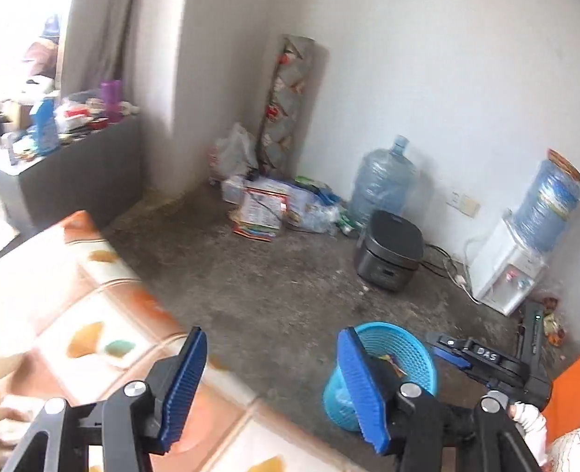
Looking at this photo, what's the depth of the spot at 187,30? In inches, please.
The depth is 33.2 inches.
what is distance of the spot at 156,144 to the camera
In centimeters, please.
About 112.2 centimeters from the camera.
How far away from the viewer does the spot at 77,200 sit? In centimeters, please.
The spot at 77,200 sits about 81.6 centimeters away.
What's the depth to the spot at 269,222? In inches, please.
47.1 inches from the camera.
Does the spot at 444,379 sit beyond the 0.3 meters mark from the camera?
Yes.
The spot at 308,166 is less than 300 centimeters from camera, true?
Yes.
